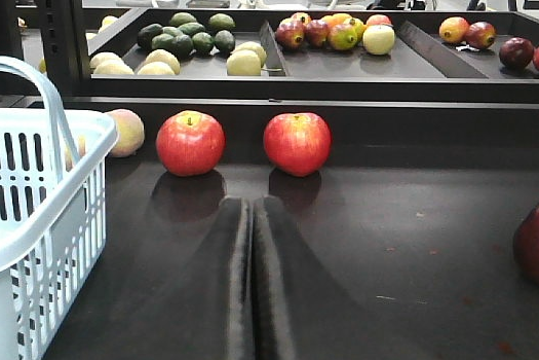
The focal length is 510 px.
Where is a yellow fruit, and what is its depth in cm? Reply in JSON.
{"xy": [130, 128], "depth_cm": 77.8}
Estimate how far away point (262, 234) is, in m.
0.098
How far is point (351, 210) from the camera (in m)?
0.652
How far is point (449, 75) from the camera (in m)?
1.154
